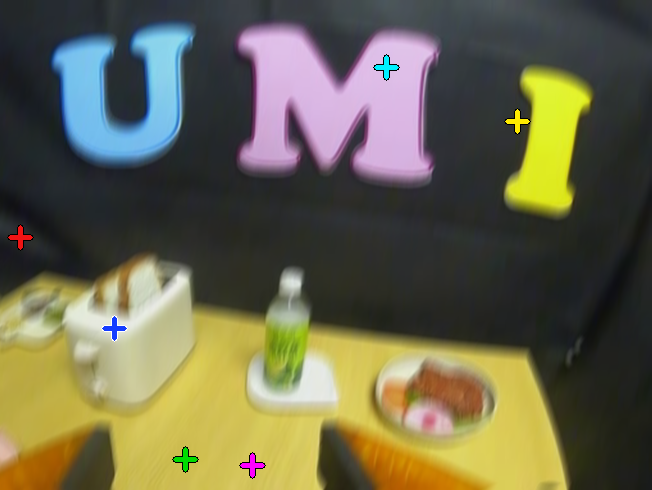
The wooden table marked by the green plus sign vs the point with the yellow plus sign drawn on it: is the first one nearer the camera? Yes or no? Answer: yes
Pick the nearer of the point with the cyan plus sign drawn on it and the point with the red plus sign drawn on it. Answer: point with the cyan plus sign drawn on it
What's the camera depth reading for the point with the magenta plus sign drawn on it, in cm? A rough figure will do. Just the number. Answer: 47
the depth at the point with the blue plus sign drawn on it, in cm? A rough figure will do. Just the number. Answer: 50
